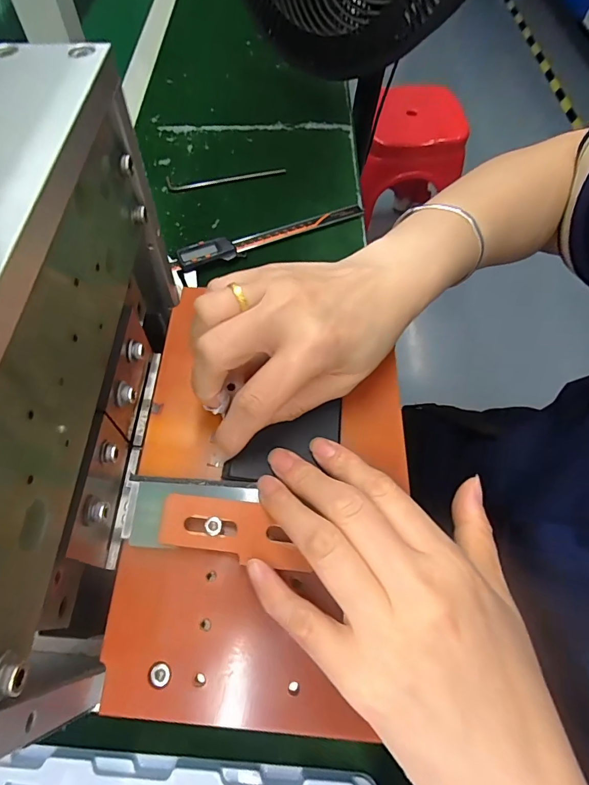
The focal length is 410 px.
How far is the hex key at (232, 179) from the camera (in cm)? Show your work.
Opposite edges: (165, 184), (284, 174)
Actual size: about 14.6 cm
Apparent size = sqrt((284 - 165)^2 + (184 - 174)^2) = 119 px
Depth = focal length * actual size / apparent size = 410 * 14.6 / 119 = 50.3 cm
